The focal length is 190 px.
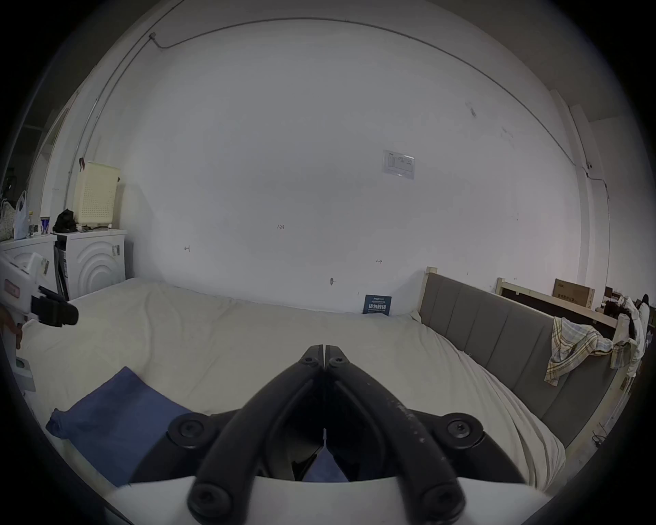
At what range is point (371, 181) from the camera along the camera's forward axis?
3.564 ft

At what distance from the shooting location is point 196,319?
703 millimetres

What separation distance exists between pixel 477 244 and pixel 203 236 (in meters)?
1.92

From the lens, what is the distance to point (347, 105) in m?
1.00

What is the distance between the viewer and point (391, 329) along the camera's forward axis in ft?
3.03

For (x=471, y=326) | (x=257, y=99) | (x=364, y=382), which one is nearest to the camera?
(x=364, y=382)

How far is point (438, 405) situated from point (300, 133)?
4.713 feet

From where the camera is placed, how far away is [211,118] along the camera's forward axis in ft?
3.10

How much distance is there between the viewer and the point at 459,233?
3.815 feet

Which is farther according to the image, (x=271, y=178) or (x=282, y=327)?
(x=271, y=178)

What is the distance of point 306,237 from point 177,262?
0.92m

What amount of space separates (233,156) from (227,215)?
38.3cm

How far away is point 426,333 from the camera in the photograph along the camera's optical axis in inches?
34.11

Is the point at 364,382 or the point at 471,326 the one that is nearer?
the point at 364,382

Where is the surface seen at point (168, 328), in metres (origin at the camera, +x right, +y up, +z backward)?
(-0.631, -0.257, -0.566)

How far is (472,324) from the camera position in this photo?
2.076 feet

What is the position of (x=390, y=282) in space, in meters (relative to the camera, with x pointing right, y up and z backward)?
(0.392, -0.120, -1.172)

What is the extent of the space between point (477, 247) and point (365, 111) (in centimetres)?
126.0

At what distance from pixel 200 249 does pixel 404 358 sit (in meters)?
1.27

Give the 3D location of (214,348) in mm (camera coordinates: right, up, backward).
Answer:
(-392, -294, -555)

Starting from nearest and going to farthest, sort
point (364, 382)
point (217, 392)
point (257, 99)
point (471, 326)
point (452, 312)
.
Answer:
point (364, 382) < point (217, 392) < point (471, 326) < point (452, 312) < point (257, 99)

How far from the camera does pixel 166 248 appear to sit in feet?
3.44
